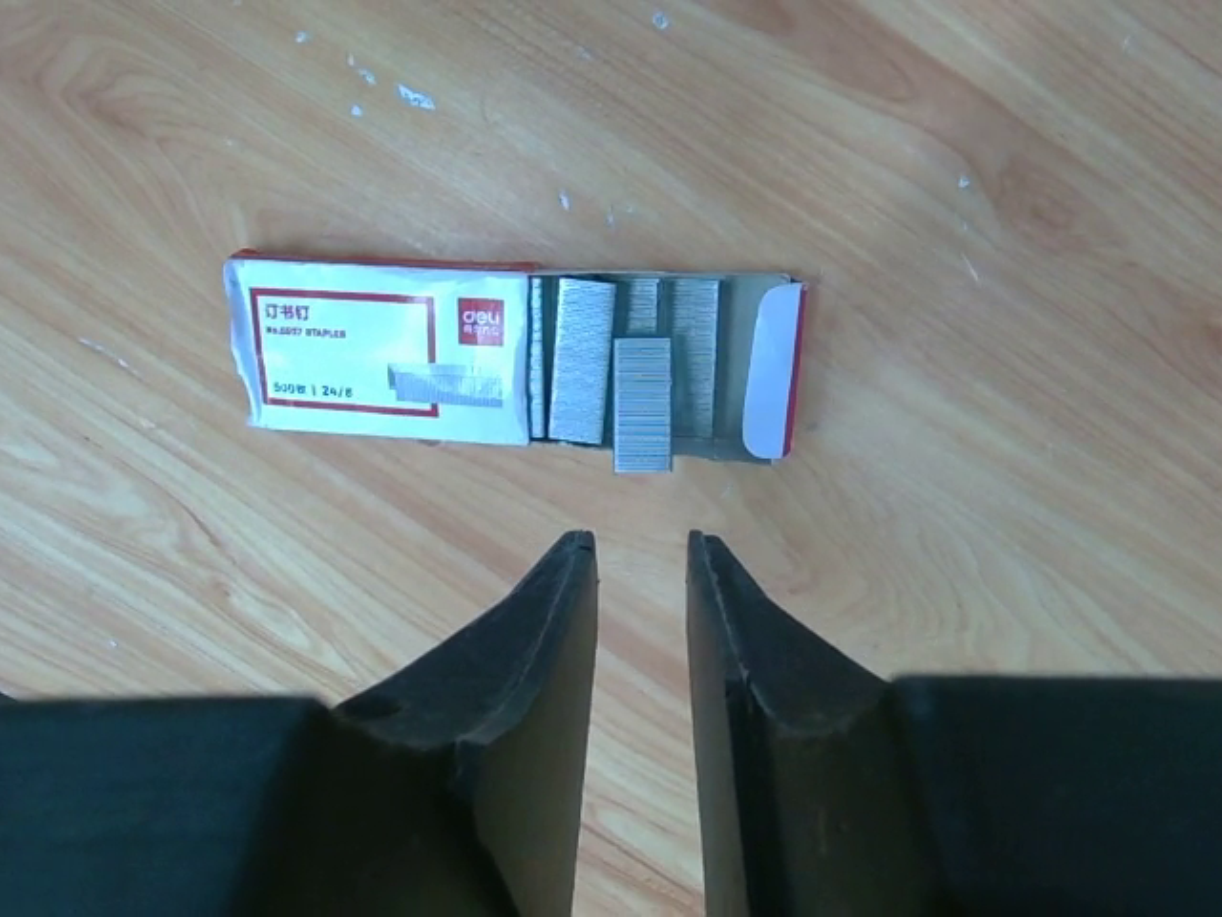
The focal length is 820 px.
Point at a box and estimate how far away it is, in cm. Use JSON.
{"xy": [499, 354], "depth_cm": 17.6}
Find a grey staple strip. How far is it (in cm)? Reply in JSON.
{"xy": [640, 440], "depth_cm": 17.6}
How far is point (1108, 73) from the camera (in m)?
0.156
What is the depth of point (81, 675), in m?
0.234
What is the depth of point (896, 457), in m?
0.186
